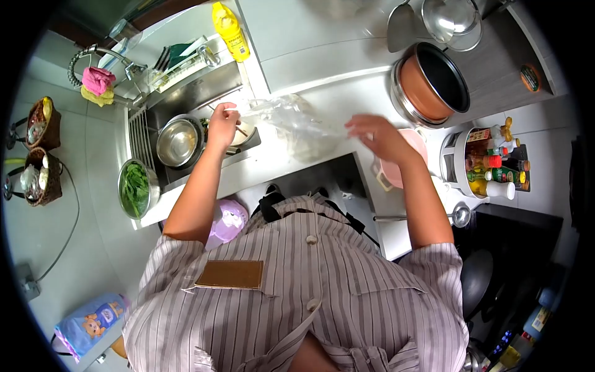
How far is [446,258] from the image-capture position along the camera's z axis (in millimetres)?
240

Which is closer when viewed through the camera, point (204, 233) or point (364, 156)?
point (204, 233)

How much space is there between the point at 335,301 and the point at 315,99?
0.53 meters

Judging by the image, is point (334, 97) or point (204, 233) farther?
point (334, 97)

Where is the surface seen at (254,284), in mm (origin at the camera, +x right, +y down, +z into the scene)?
(-40, 102, 171)

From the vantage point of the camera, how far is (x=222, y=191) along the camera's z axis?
1.963 ft

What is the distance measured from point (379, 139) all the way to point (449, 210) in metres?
0.54

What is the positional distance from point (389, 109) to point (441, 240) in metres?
0.46

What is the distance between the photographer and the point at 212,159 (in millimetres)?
344

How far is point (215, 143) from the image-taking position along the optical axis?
0.35 m

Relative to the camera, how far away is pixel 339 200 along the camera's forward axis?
4.263ft

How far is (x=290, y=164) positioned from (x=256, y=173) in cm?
11.2

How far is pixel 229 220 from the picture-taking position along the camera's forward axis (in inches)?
48.13

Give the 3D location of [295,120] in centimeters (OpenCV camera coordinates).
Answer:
(0.2, -13.2, 38.0)

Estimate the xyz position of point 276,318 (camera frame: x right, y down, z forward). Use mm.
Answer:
(-17, 125, 145)

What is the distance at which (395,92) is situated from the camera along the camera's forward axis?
1.488ft

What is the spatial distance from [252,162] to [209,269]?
16.64 inches

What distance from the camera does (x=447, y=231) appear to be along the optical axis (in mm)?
259

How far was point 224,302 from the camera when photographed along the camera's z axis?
6.12 inches

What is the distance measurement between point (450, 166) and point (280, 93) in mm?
618
